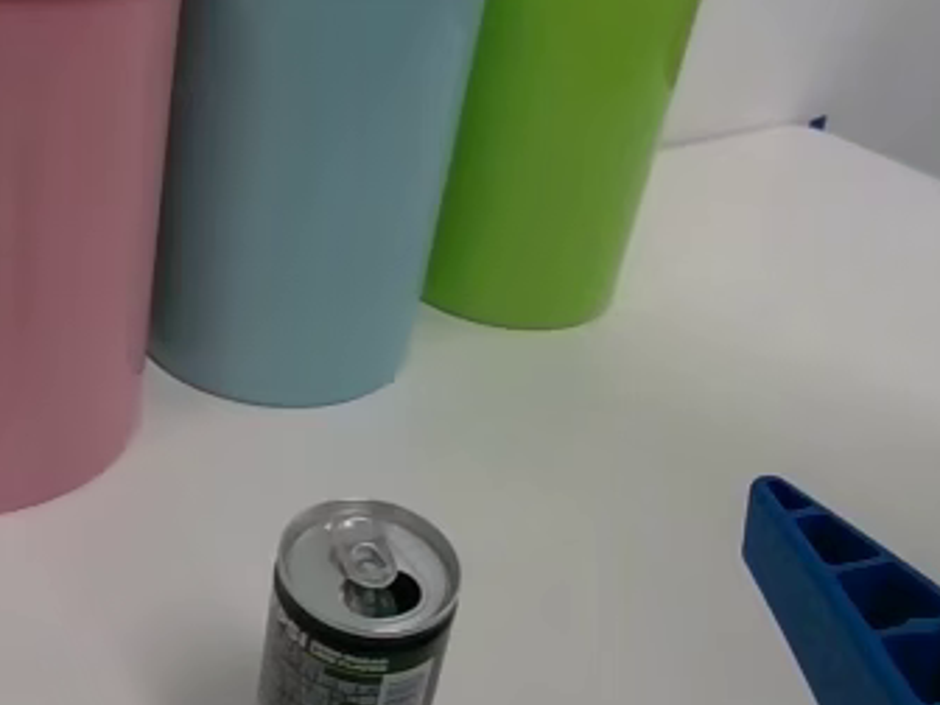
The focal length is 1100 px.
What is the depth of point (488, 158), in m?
0.603
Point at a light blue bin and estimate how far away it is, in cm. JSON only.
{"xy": [320, 88], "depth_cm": 46.9}
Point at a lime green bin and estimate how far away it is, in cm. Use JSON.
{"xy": [580, 46], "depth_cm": 56.8}
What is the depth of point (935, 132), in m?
1.265
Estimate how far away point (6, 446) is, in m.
0.438
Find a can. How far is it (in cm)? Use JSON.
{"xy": [356, 636], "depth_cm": 28.7}
